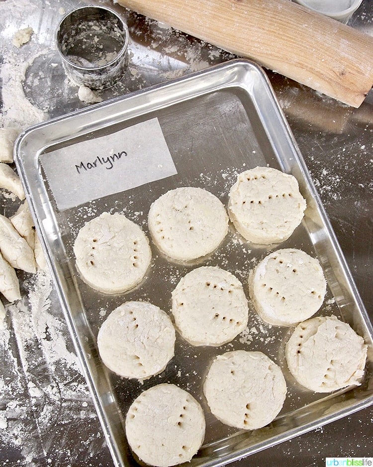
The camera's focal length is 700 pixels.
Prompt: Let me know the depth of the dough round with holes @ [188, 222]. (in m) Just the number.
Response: 0.629

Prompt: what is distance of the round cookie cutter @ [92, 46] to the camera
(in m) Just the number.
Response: 0.697

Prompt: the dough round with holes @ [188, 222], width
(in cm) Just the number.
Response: 7.2

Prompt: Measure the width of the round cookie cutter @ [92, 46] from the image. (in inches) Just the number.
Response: 2.7

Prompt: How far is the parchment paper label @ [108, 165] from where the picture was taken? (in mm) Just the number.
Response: 669

